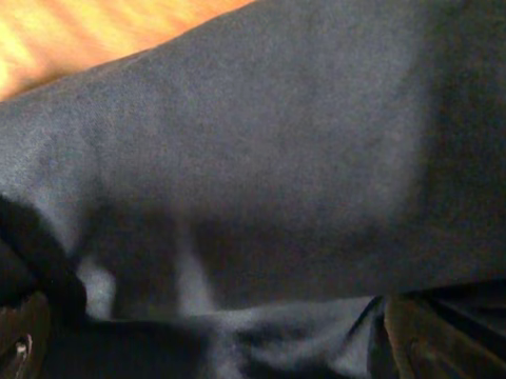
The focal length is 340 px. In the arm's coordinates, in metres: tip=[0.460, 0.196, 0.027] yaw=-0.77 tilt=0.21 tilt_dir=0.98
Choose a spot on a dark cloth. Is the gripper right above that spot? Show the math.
Dark cloth: at (328, 130)
Where the gripper would land: (213, 311)
Error right in the picture ≈ 0.028 m
Error up in the picture ≈ 0.050 m
Picture right, in the arm's axes = (cos(yaw), sin(yaw)) = (cos(-0.77), sin(-0.77)) = (0.718, -0.696)
Picture up, in the arm's axes = (-sin(yaw), cos(yaw)) = (0.696, 0.718)
Move = error right × picture right + error up × picture up = 0.028 × (0.718, -0.696) + 0.050 × (0.696, 0.718) = (0.055, 0.016) m
Target = tip + move = (0.460, 0.196) + (0.055, 0.016) = (0.515, 0.212) m
Distance to move = √(0.055² + 0.016²) = 0.057 m
Lined up (within 0.02 m)? 0.057 ≥ 0.02, so no
